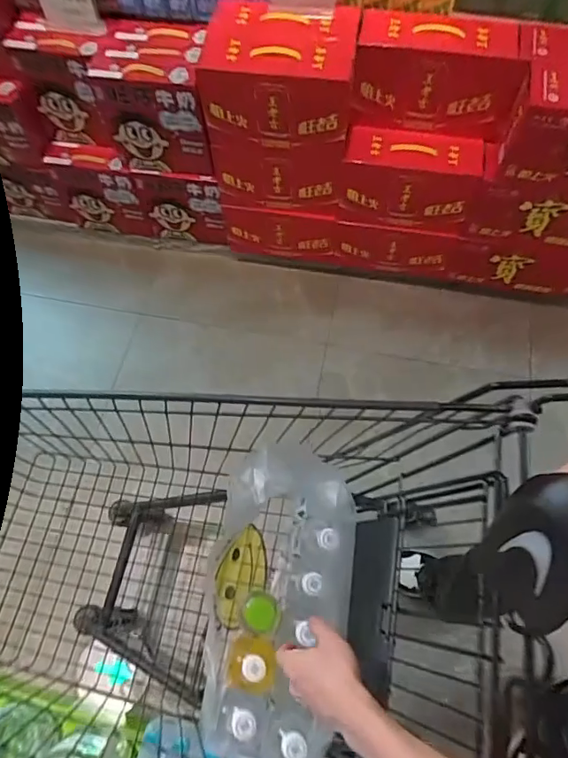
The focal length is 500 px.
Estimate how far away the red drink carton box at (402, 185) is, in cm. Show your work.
Endpoints: (342, 170), (481, 188)
True size ≈ 35.7 cm
Apparent size = √((481 − 342)² + (188 − 170)²) = 140 px
Depth = focal length × true size ÷ apparent size = 500 × 35.7 ÷ 140 = 127.5 cm
